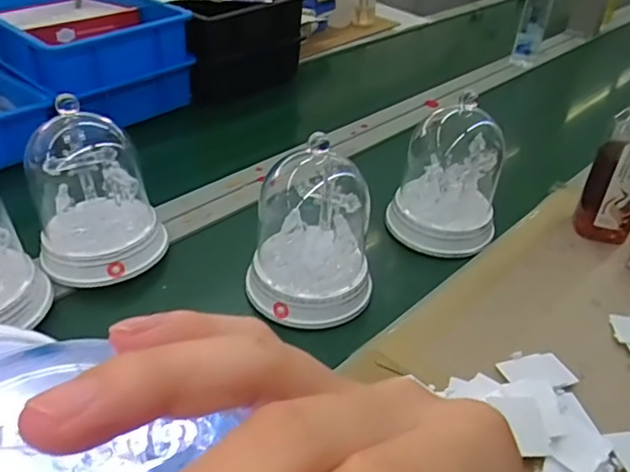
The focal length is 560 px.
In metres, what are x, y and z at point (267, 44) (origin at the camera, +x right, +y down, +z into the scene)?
(-0.101, -0.408, 1.196)

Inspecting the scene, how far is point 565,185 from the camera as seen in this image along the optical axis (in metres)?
0.932

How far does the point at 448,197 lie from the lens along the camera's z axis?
0.779m

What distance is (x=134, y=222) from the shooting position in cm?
70.9

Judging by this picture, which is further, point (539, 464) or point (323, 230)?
point (323, 230)

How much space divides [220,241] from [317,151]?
8.42 inches

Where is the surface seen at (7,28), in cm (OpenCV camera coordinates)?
(-51.1, -34.5, 93.4)

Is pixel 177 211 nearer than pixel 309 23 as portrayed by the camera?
Yes

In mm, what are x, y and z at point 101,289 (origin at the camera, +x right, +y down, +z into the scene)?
(-265, 67, 699)

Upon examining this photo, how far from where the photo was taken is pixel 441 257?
30.77 inches

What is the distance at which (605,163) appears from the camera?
77.6 cm

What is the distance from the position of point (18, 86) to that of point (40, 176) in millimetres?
413

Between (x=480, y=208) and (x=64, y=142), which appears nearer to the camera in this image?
(x=64, y=142)

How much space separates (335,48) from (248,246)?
3.653 ft

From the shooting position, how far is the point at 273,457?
107mm

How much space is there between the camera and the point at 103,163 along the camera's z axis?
0.703 meters

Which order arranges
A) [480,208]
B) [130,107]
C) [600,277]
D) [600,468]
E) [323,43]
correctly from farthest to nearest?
[323,43] → [130,107] → [480,208] → [600,277] → [600,468]

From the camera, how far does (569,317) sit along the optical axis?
27.40 inches

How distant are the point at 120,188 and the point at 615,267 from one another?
0.656 m

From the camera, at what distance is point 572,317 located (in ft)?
2.279

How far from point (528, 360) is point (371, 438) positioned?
21.25 inches

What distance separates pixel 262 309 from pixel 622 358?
411 millimetres

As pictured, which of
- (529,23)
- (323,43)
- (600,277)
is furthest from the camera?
(323,43)
